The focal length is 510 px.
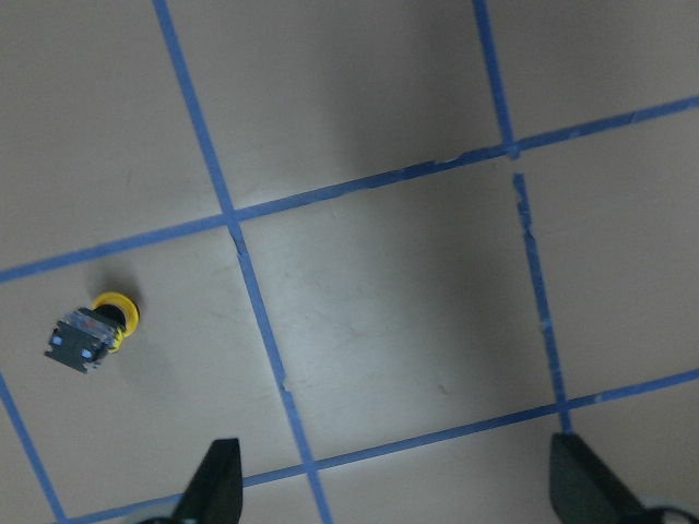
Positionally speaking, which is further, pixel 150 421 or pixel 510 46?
pixel 150 421

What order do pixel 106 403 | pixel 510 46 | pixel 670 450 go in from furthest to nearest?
pixel 670 450, pixel 106 403, pixel 510 46

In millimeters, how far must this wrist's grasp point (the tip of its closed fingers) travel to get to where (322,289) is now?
261

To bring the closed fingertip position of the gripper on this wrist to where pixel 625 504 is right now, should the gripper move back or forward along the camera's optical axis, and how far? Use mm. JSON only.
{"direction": "back", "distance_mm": 51}

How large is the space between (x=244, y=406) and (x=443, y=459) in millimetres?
184

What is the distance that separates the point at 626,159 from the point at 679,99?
0.060 m

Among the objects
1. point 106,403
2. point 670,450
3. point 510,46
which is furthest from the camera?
point 670,450

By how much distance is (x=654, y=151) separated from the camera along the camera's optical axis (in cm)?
40.3

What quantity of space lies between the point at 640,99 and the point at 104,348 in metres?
0.449

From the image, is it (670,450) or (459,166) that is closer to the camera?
(459,166)

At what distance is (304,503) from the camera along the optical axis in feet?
1.503

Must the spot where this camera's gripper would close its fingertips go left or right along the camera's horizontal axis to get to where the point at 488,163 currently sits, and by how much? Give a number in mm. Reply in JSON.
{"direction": "right", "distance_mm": 95}

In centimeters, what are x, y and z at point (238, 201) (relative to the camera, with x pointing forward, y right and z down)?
(39.9, -9.1, -4.7)

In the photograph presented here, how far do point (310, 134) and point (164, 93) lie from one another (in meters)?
0.114

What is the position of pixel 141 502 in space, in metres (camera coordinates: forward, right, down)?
(0.452, -0.191, 0.217)

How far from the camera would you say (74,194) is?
1.291 feet

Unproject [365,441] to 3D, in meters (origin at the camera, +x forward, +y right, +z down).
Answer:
(0.448, 0.010, 0.160)

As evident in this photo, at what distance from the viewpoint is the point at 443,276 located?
41.8 centimetres

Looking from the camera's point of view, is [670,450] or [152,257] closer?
[152,257]

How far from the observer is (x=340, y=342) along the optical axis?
42.7cm

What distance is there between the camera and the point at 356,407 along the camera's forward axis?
440 mm

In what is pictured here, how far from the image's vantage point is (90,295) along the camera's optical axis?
0.411m

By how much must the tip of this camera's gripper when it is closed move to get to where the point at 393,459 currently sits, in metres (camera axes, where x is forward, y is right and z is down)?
(0.291, 0.023, 0.119)

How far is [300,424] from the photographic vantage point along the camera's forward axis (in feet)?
1.449

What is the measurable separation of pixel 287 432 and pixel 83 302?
0.665 ft

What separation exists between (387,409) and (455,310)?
0.107 m

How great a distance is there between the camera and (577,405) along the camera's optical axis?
1.468 feet
